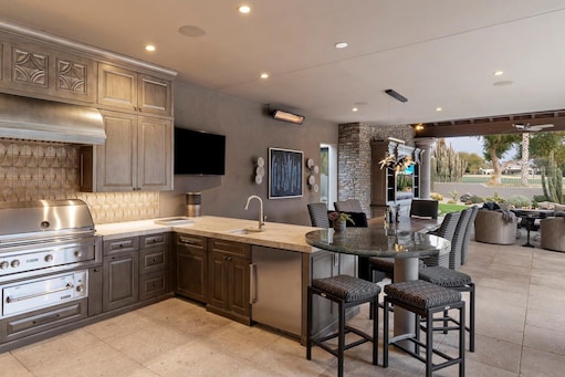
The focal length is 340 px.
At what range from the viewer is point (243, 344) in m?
3.01

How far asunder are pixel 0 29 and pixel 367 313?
14.5 ft

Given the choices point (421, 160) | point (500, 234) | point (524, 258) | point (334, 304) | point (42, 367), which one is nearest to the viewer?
point (42, 367)

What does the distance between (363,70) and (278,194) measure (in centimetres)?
305

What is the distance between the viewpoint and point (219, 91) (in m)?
5.43

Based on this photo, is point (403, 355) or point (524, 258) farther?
point (524, 258)

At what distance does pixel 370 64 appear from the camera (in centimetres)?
429

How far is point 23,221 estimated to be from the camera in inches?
113

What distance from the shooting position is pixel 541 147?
1399 cm

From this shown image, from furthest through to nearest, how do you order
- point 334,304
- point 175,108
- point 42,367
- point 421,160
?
point 421,160 → point 175,108 → point 334,304 → point 42,367

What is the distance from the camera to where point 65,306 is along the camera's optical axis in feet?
10.3

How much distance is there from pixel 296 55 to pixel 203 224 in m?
2.27

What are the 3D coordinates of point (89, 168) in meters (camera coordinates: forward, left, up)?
(3.58, 2.09, 0.22)

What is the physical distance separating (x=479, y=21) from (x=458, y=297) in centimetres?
239

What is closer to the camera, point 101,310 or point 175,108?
point 101,310

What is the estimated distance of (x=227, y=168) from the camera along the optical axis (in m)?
5.71

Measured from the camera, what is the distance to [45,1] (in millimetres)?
2542

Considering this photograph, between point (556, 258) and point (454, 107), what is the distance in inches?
131

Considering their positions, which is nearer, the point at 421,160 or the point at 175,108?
the point at 175,108

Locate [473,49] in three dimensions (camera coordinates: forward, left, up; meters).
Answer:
(3.82, -2.09, 1.53)

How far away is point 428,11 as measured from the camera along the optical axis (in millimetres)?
2889

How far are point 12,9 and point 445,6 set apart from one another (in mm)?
3535

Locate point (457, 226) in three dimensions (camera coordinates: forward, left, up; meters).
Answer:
(5.07, -2.47, -0.52)
